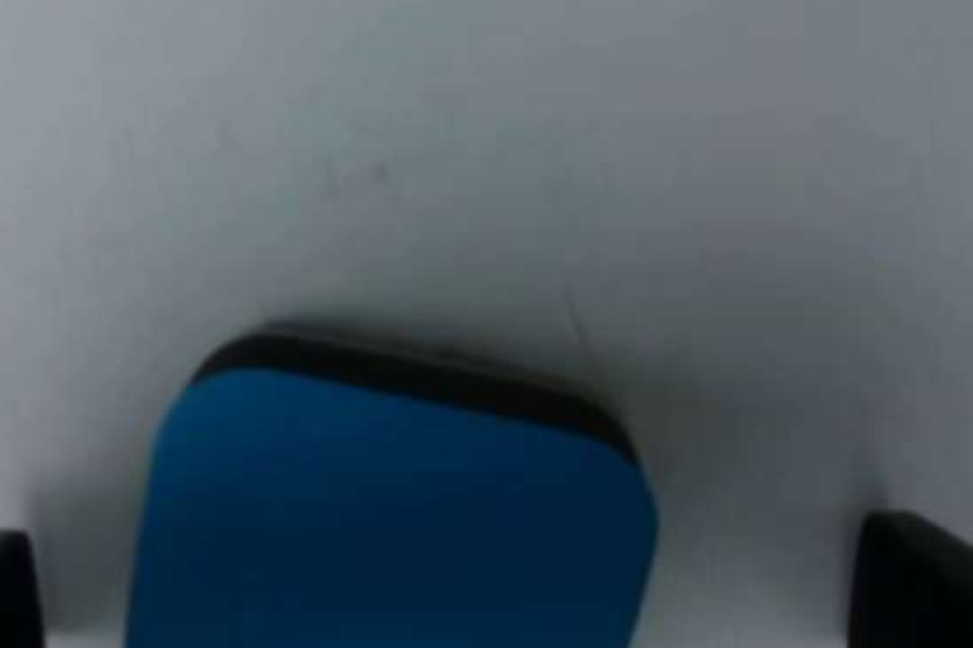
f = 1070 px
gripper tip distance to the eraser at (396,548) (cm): 0.9
